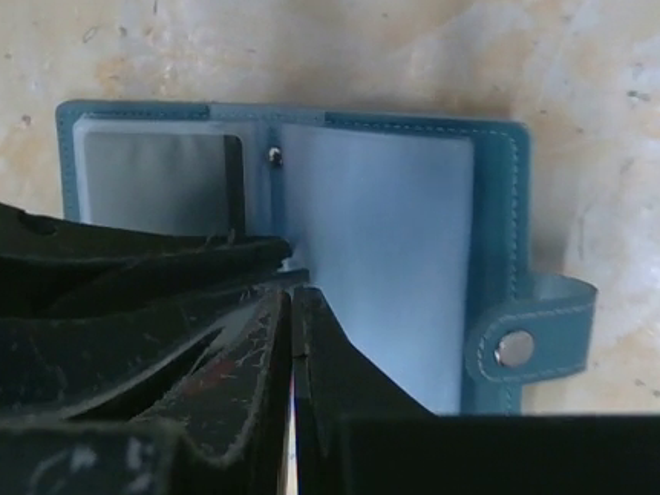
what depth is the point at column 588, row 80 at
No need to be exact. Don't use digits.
Seventeen centimetres
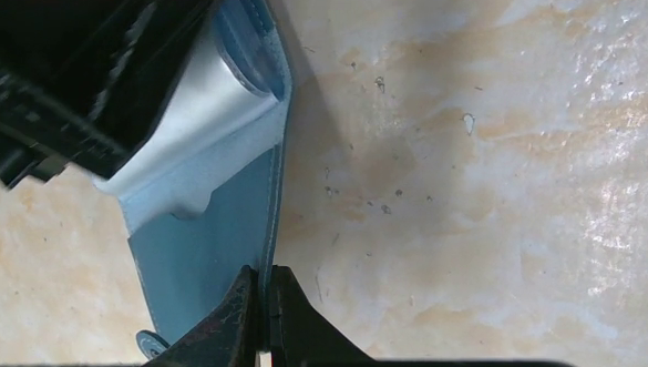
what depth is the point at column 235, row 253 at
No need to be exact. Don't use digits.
Seventeen centimetres
